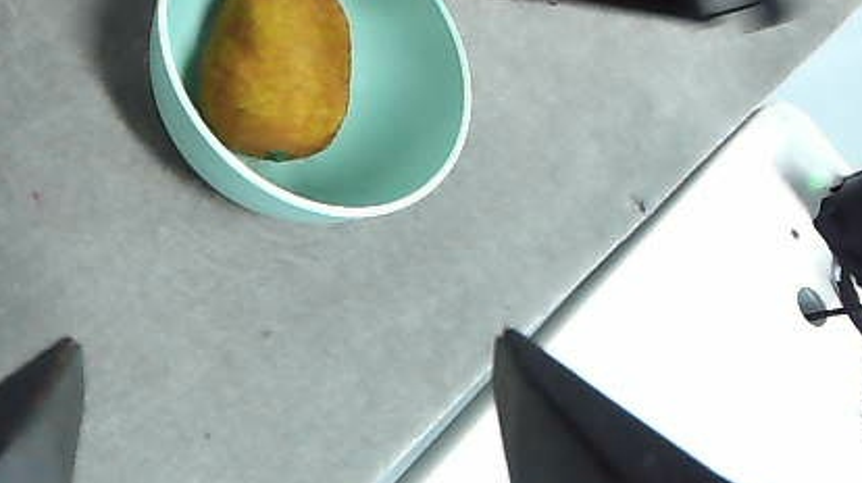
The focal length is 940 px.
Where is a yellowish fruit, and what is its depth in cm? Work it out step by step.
Location: (273, 67)
Opposite edges: (196, 66), (350, 66)
Span in the image = 350 - 196 = 154 px
Real span ≈ 5.6 cm
Distance from the camera = focal length · real span / span in the image = 940 · 5.6 / 154 = 34.2 cm
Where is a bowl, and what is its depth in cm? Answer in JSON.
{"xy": [407, 69], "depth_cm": 37.2}
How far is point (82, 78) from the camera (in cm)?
34.0
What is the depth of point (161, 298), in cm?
32.1
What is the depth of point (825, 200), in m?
0.51
